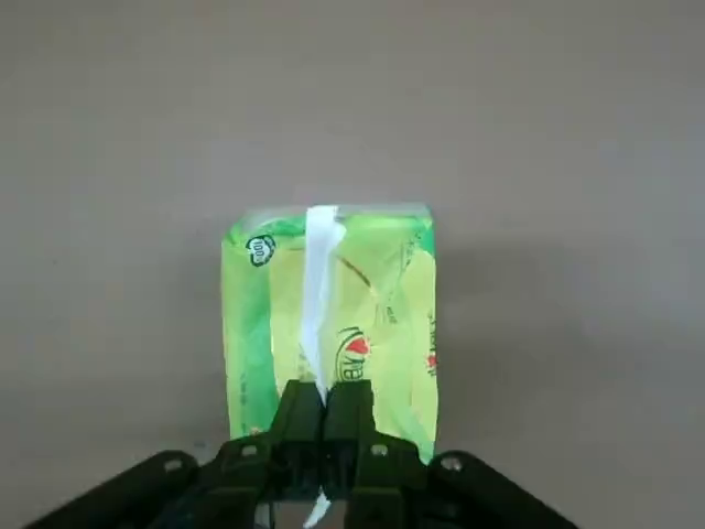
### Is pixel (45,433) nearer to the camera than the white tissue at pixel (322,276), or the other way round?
The white tissue at pixel (322,276).

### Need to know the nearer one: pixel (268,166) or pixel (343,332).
Pixel (343,332).

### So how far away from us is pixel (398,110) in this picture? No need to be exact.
24 cm.

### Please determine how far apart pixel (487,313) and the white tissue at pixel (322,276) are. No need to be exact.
12 cm.

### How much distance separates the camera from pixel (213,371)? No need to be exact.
25 cm.

